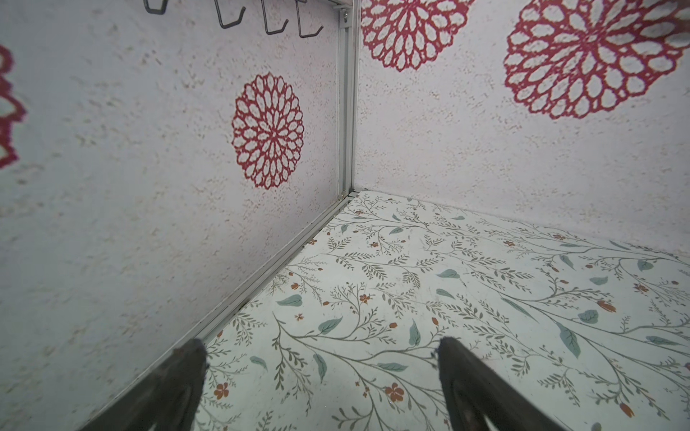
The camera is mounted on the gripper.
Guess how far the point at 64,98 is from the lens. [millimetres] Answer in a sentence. The point at 64,98 has a depth from the camera of 193 mm.
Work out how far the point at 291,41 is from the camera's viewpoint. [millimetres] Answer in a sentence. Looking through the camera, the point at 291,41 is about 388 mm away.
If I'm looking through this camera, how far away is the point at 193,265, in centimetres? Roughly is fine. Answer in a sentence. The estimated depth of the point at 193,265 from the camera is 33 cm.
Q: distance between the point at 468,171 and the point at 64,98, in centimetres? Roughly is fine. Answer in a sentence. In the real scene, the point at 468,171 and the point at 64,98 are separated by 60 cm, point to point.
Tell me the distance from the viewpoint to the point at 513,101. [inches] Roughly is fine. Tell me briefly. The point at 513,101 is at a depth of 17 in.
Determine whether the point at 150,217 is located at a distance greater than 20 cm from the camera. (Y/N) Y.
